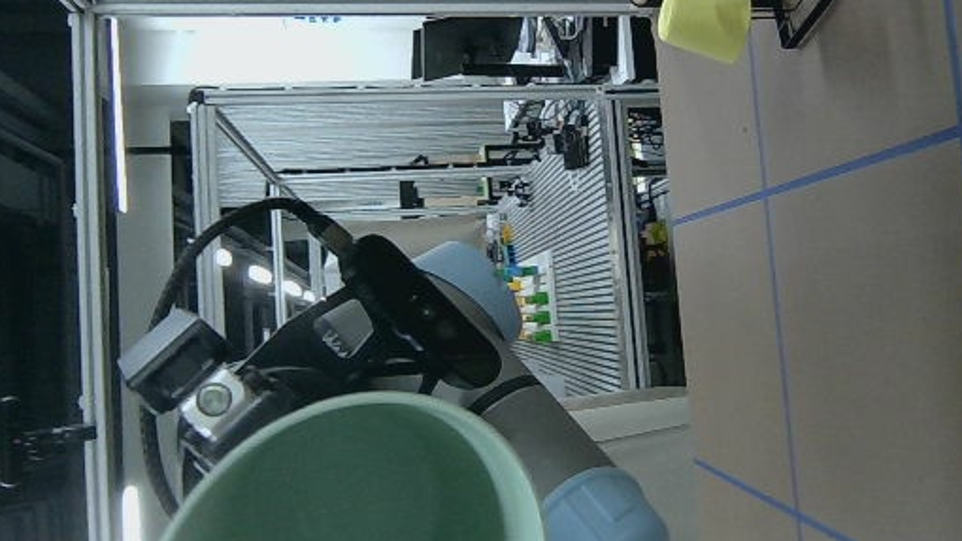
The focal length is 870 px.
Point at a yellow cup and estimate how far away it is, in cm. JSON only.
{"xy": [704, 23], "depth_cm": 91.5}
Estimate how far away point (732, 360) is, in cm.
126.0
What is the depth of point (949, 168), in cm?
73.0
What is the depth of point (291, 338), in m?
0.386
